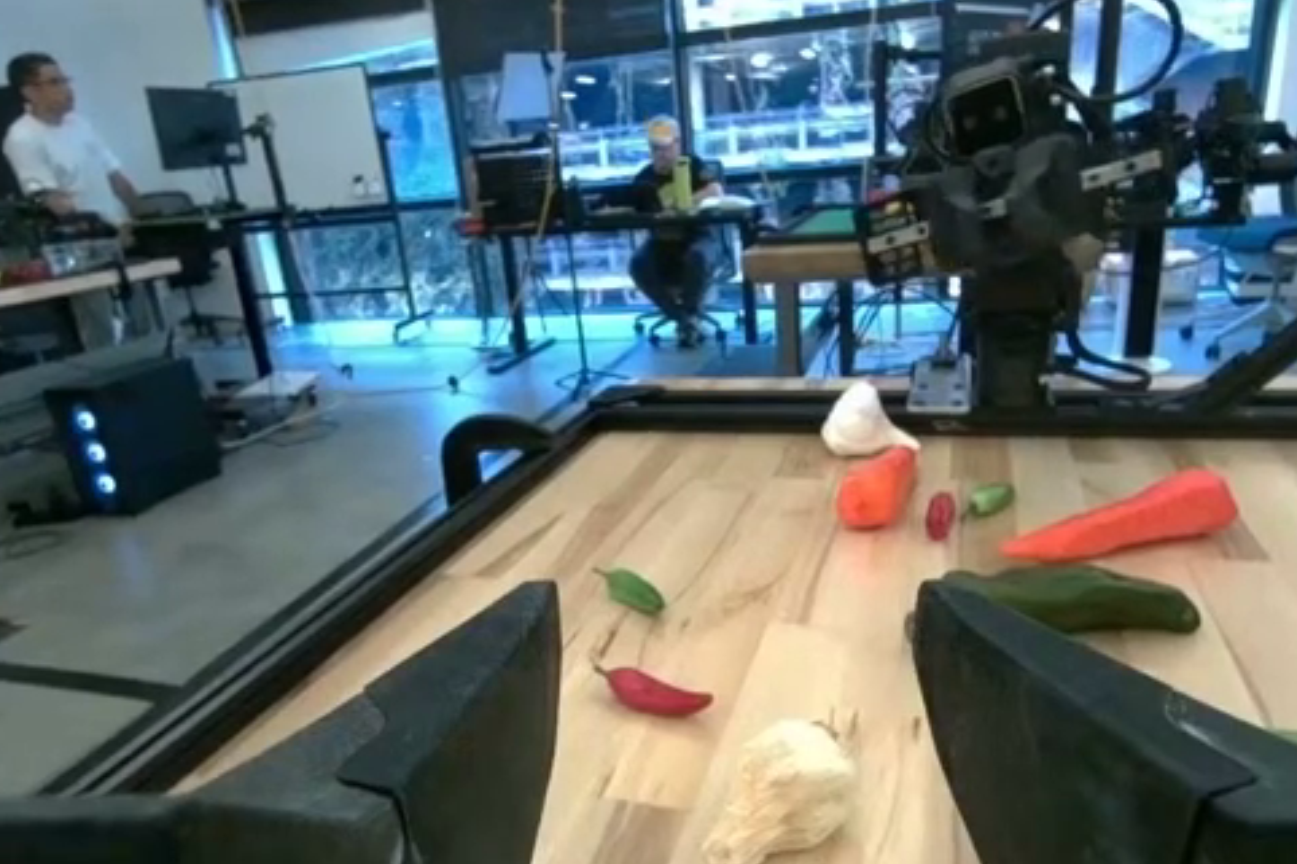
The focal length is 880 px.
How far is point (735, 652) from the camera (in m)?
0.446
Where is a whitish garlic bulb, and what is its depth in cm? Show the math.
Location: (795, 787)
Edges: (717, 824), (848, 756)
Size in the image = √((848 − 717)² + (824 − 756)²) = 148 px
Actual size ≈ 5.3 cm
Distance from the camera = focal length × actual size / size in the image = 880 × 5.3 / 148 = 31.5 cm
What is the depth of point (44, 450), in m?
3.202
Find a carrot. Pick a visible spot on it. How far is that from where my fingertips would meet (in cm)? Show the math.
Where the fingertips would meet: at (738, 627), depth ≈ 11.0 cm
Carrot: at (1182, 507), depth ≈ 49.9 cm
Forward = object depth − fingertip depth = 49.9 − 11.0 = 38.9 cm
Right of the fingertips ≈ 29.2 cm
Down from the fingertips ≈ 0.0 cm
Straight-line distance = √(forward² + right² + down²) = √(38.9² + 29.2² + 0.0²) = 48.6 cm
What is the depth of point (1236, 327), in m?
3.494
